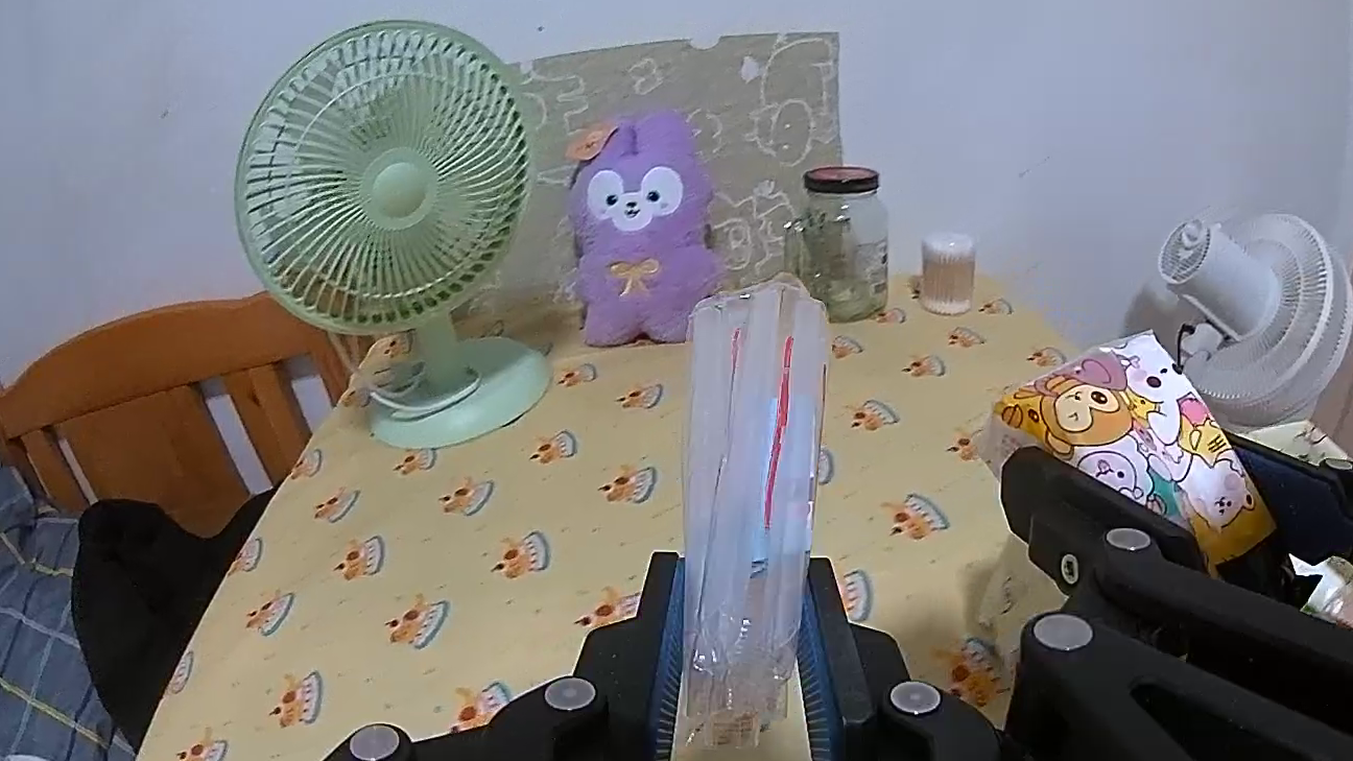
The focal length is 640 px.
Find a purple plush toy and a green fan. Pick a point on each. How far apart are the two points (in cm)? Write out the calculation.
Purple plush toy: at (642, 196), depth ≈ 57.3 cm
Green fan: at (381, 183), depth ≈ 34.1 cm
Gap in the image plane ≈ 14.6 cm
Depth gap = 57.3 - 34.1 = 23.2 cm
Distance = sqrt(gap in the image plane^2 + depth gap^2) = sqrt(14.6^2 + 23.2^2) = 27.4 cm
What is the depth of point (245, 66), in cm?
48.9
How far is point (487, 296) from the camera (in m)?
0.685
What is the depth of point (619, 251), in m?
0.575
